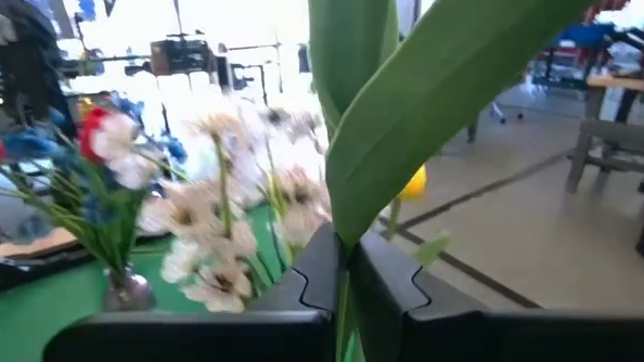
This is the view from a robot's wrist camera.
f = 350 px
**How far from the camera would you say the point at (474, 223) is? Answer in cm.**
232 centimeters

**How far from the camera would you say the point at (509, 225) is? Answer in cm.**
228 centimeters

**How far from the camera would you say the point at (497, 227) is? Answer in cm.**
227 centimeters

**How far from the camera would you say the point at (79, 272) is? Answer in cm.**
62 centimeters

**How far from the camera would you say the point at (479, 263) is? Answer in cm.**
193 centimeters

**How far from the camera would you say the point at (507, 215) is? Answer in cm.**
241 centimeters

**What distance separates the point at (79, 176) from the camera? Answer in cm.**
34 centimeters

